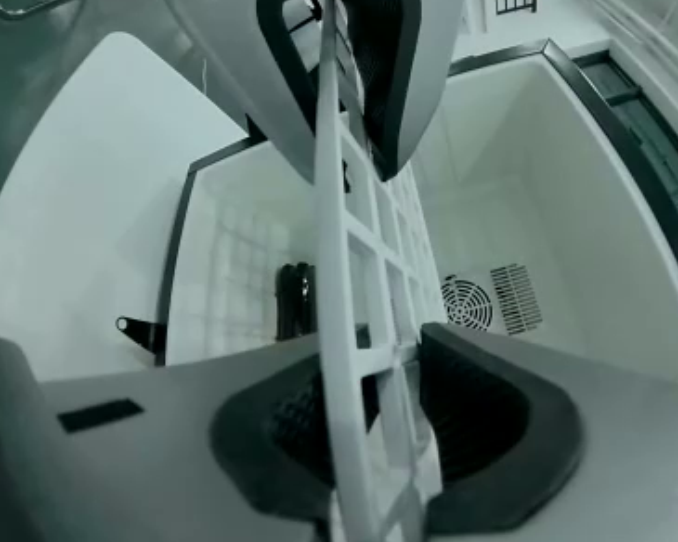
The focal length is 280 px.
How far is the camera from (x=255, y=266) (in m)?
0.396

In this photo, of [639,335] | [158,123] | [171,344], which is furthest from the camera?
[158,123]

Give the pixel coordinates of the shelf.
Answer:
[346, 258]

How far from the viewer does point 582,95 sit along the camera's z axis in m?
0.138

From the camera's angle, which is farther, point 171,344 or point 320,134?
point 171,344

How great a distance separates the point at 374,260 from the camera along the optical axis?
104 mm

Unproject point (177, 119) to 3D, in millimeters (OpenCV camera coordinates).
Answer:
(-239, -195, 342)

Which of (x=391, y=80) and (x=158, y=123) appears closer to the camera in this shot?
(x=391, y=80)

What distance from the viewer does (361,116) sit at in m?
0.101

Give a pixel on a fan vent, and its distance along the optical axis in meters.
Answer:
(472, 299), 0.339 meters

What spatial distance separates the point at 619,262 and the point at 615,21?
551.8cm

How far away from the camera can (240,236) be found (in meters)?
0.377

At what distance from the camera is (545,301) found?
303 millimetres

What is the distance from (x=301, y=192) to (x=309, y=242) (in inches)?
4.73

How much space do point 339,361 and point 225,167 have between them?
31.2 cm

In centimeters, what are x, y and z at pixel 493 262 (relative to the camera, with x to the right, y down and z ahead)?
(20.4, -0.3, 34.2)

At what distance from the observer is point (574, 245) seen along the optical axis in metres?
0.229

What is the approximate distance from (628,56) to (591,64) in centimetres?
62.8

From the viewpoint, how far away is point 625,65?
6.517 ft
